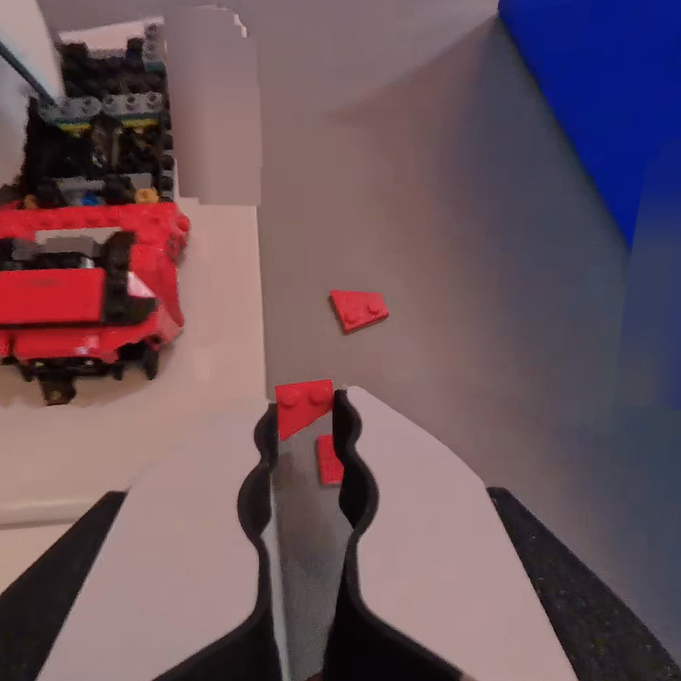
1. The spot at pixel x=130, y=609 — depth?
approximately 6.5 cm
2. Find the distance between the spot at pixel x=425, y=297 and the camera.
approximately 18.8 cm
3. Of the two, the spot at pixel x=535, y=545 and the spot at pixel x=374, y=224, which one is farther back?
the spot at pixel x=374, y=224
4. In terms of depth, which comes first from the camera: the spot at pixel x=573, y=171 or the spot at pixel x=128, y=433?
the spot at pixel x=128, y=433
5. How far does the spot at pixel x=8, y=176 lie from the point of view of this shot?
approximately 20.6 cm
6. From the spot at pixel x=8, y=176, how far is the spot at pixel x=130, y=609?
approximately 19.6 cm
